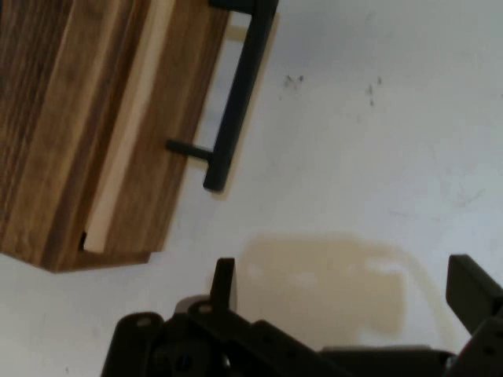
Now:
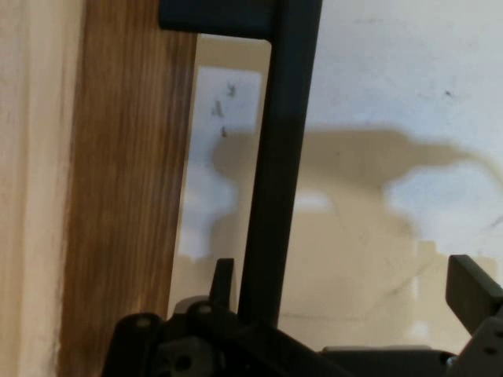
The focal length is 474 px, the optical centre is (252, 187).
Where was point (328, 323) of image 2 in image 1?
[420, 214]
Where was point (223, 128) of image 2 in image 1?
[373, 101]
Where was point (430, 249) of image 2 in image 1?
[486, 178]
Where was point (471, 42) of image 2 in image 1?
out of view
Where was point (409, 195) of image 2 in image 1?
[477, 148]
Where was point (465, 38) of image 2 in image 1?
out of view
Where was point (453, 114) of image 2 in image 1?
out of view
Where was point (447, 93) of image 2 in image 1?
out of view
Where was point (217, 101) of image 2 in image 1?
[372, 86]
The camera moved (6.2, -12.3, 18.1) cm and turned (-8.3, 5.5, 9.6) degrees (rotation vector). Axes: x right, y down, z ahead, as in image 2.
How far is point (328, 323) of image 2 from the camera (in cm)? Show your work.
Same point in image 1: (420, 214)
Lens distortion: small
Without the rotation = (420, 214) rotated by (8.3, -5.5, -9.6) degrees = (368, 122)
Parallax in y = 122 - 323 = -201 px
Pixels from centre = 122 - 187 = -65 px
Depth = (focal length × move down - pixels from centre × move ahead) / parallax = (474 × (-12.3) - (-65) × 18.1) / (-201) = (-5830.2 - (-1176.5)) / (-201) = -4653.7 / (-201) = 23.2 cm
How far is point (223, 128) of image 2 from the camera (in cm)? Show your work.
Same point in image 1: (373, 101)
Lens distortion: small
Without the rotation = (373, 101) rotated by (8.3, -5.5, -9.6) degrees = (307, 14)
Parallax in y = 14 - 128 = -114 px
Pixels from centre = 14 - 187 = -173 px
Depth = (focal length × move down - pixels from centre × move ahead) / parallax = (474 × (-12.3) - (-173) × 18.1) / (-114) = (-5830.2 - (-3131.3)) / (-114) = -2698.9 / (-114) = 23.7 cm
